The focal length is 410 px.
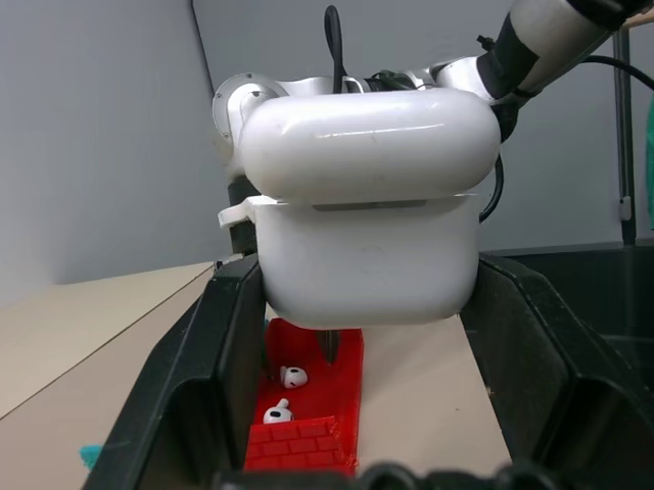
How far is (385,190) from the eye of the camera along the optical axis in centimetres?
7.3

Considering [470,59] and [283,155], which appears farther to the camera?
[470,59]

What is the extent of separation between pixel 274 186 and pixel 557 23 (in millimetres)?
281

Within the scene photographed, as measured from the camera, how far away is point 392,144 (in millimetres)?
69

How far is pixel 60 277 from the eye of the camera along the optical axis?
32.99 inches

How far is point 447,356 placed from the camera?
0.910ft

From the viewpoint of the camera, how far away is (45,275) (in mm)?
807

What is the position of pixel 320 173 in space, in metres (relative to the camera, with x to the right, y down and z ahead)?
(-0.001, -0.013, 0.071)

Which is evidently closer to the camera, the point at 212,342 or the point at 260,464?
the point at 212,342

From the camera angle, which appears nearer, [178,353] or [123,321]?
[178,353]

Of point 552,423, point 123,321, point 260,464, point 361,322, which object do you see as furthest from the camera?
point 123,321

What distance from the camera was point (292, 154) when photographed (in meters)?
0.07

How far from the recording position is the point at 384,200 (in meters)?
0.08

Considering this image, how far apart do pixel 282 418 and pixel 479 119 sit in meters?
0.21

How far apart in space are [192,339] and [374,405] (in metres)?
0.20

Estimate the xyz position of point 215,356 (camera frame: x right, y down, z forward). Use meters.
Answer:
(-0.017, 0.017, 0.061)

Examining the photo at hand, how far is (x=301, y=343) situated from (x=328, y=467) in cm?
12.8

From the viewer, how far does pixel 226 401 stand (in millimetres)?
61

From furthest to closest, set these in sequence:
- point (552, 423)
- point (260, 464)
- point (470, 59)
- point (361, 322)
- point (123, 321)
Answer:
point (123, 321)
point (470, 59)
point (260, 464)
point (361, 322)
point (552, 423)

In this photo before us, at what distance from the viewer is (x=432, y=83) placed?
339 mm

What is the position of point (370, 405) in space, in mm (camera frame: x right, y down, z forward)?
(26, 98, 246)

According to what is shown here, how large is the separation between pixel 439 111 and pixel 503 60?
285 millimetres

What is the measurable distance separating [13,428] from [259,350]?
0.35 metres
